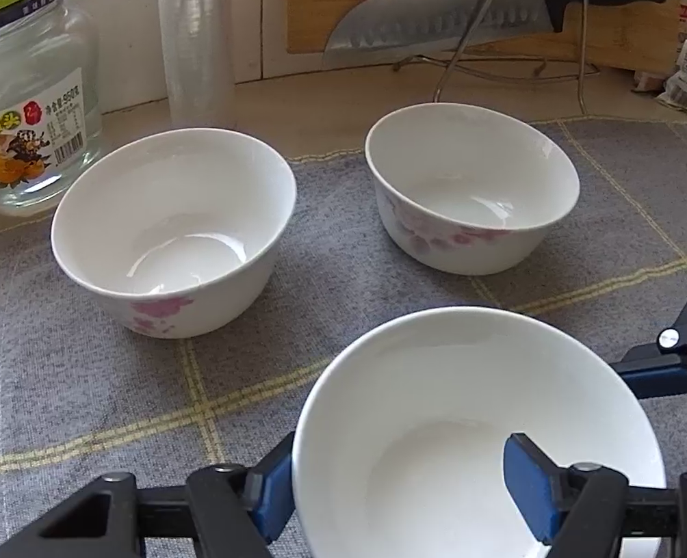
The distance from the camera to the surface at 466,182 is 29 centimeters.
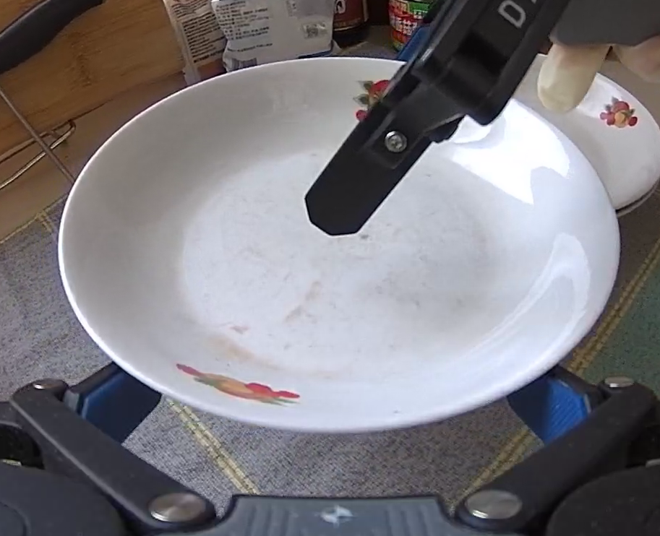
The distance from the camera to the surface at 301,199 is 19 centimeters.
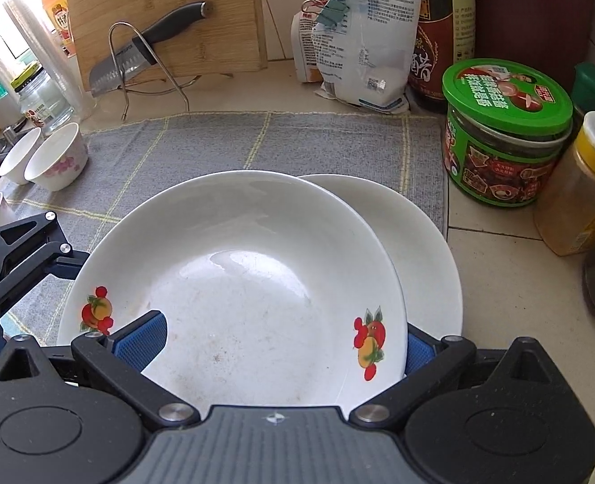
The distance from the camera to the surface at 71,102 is 47 centimeters.
